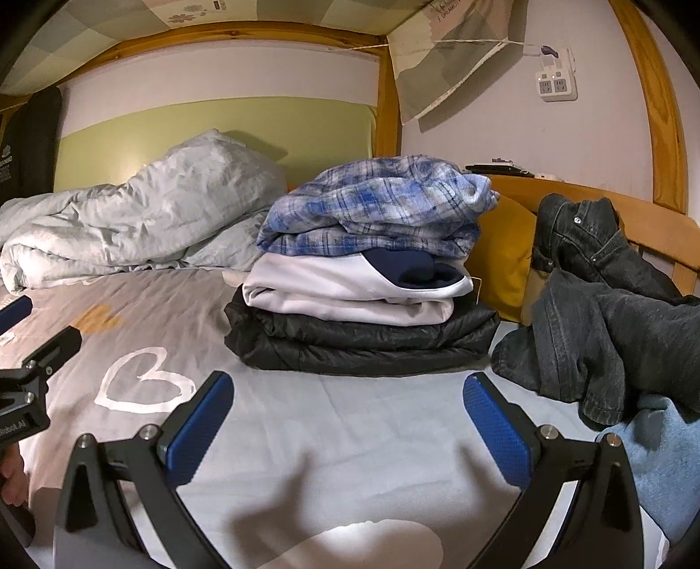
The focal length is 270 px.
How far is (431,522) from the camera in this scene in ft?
0.344

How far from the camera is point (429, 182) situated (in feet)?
0.654

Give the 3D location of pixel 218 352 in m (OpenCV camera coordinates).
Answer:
(-0.147, 0.075, 0.273)

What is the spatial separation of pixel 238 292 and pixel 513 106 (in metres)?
0.739

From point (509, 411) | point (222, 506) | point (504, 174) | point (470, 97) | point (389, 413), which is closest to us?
point (509, 411)

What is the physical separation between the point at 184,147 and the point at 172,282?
34.2 centimetres

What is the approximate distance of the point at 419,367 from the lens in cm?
25.1

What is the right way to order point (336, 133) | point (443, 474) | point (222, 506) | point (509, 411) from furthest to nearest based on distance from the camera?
point (336, 133) > point (443, 474) > point (222, 506) > point (509, 411)

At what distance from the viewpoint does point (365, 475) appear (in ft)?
0.473

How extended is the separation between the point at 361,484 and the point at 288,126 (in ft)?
3.526

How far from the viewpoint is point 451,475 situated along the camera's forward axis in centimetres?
13.9

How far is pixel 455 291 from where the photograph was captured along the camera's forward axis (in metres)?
0.222

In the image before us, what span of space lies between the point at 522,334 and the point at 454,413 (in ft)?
0.493

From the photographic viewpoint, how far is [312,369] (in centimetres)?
24.9

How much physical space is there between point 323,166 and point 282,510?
3.473 ft

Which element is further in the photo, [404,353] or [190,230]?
[190,230]

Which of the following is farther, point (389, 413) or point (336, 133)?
point (336, 133)

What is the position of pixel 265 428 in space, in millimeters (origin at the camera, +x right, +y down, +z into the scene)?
(-65, 110, 180)

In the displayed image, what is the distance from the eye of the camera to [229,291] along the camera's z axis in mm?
452

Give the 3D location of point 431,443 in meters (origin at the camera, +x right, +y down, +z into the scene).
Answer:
(0.060, 0.116, 0.169)

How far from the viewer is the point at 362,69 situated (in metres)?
0.891

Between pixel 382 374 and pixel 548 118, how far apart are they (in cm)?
64.1

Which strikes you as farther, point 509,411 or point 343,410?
point 343,410
